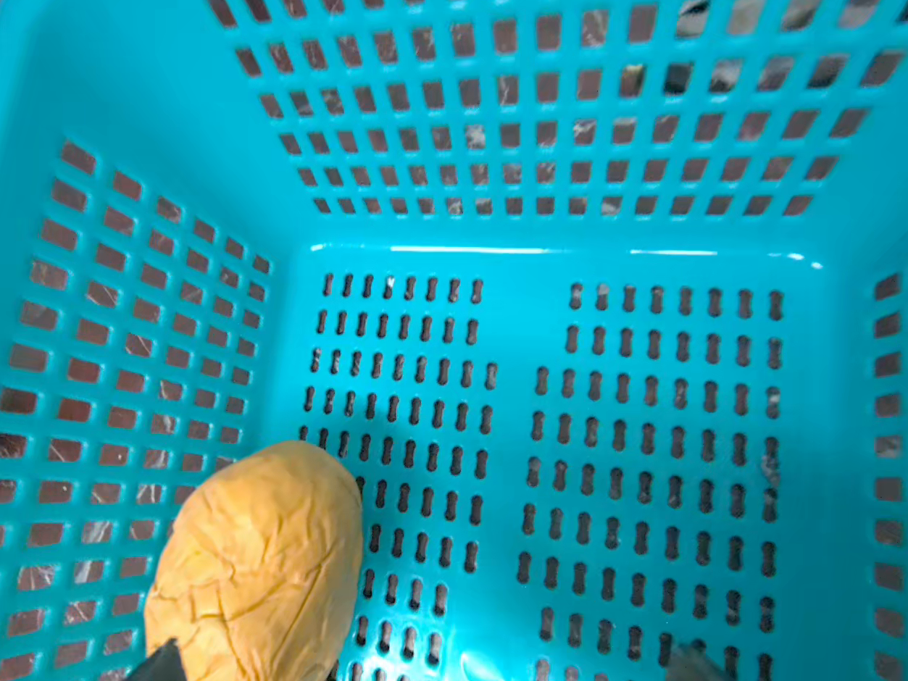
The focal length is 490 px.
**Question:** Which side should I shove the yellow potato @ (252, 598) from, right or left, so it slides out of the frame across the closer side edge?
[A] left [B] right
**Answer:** [B] right

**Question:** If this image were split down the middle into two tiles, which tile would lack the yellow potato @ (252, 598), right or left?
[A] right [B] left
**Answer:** [A] right

